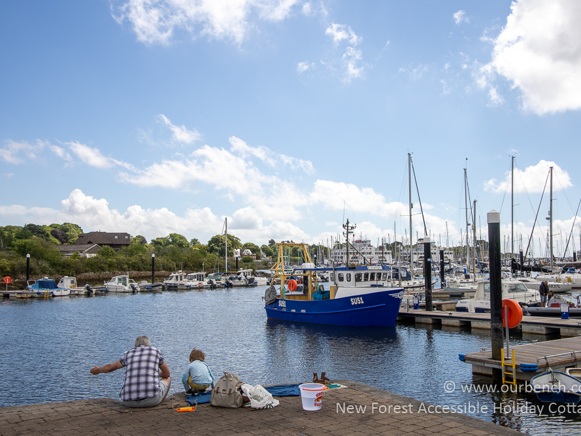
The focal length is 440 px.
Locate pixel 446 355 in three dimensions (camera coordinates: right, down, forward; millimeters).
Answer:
(5741, 5095, 16240)

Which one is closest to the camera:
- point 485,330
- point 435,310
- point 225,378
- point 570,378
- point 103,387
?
point 225,378

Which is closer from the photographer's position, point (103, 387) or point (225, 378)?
point (225, 378)

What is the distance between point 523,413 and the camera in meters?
9.50

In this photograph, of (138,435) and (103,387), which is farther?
(103,387)

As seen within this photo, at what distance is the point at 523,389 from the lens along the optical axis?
10.7 metres

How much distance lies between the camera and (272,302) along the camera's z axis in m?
27.4

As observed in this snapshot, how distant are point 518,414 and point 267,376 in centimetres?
741

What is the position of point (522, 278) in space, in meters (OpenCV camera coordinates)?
(22.76, 5.98, 43.12)

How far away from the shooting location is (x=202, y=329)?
2533 centimetres

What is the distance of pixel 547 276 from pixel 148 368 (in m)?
51.3

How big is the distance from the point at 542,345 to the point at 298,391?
29.7ft

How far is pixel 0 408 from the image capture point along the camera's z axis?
7.34 meters

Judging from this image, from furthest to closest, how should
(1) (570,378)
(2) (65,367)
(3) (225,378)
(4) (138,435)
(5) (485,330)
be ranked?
(5) (485,330) > (2) (65,367) > (1) (570,378) > (3) (225,378) > (4) (138,435)

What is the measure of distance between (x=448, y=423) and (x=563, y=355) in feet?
23.0

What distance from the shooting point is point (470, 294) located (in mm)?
39263

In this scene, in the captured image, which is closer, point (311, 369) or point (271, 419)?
point (271, 419)

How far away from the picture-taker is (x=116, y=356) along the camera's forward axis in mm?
18077

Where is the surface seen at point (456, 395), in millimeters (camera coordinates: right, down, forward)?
(4222, 4508, 11188)

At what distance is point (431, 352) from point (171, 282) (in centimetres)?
5261

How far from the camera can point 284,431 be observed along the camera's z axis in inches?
233

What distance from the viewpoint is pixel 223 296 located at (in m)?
51.6

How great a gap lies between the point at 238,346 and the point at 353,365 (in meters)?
6.28
